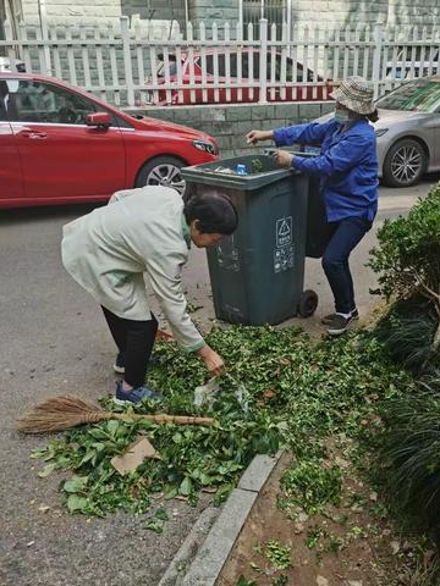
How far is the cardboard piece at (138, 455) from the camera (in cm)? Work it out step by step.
Opposite edges: (116, 471), (152, 445)
True span ~ 21.7 cm
Span in pixels = sqrt((152 - 116)**2 + (471 - 445)**2) = 44 px
Focal length ~ 650 px
Distance = focal length * true span / span in pixels = 650 * 21.7 / 44 = 320.6 cm
